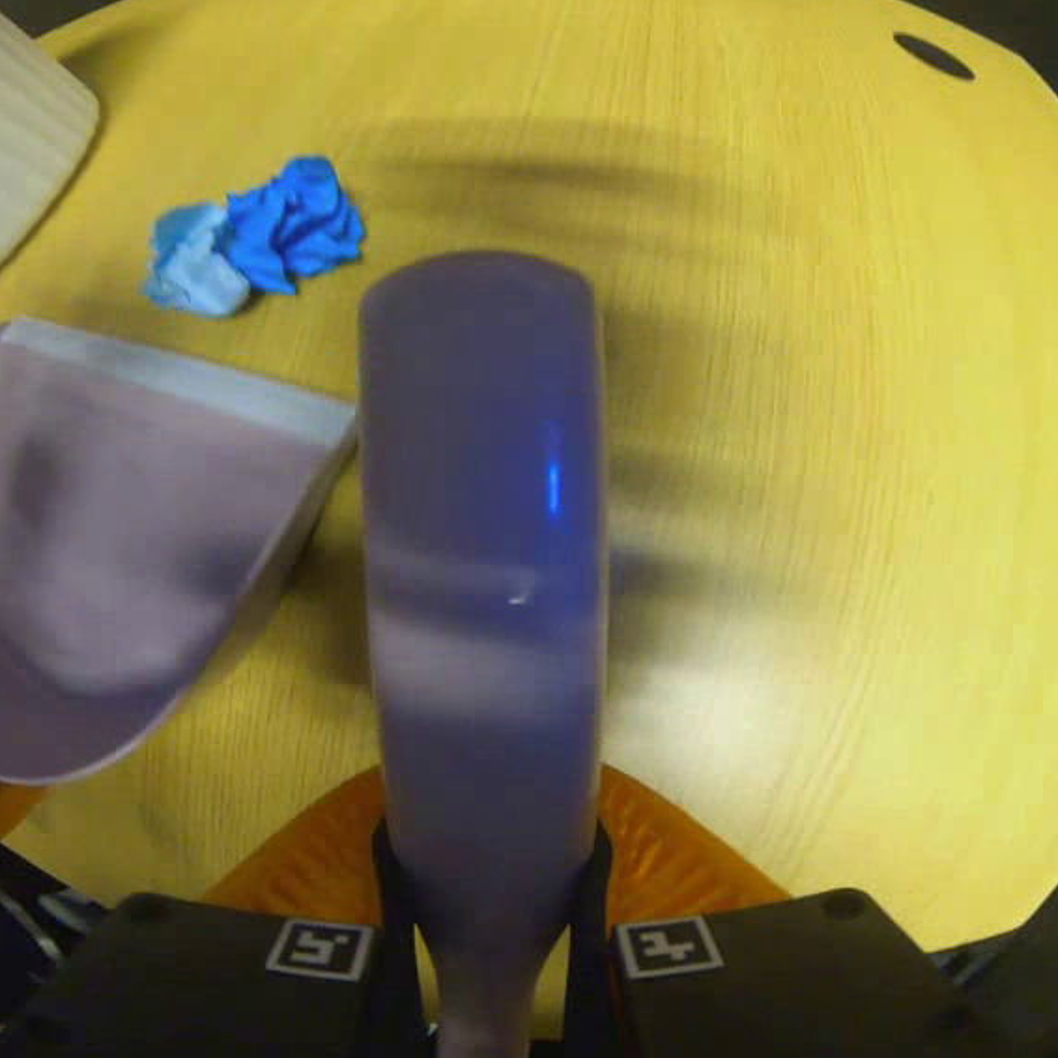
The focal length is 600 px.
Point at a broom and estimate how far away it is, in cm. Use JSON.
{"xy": [479, 557], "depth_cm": 7.8}
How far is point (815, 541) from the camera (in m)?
0.160
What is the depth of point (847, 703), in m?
0.158
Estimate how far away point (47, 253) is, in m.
0.215
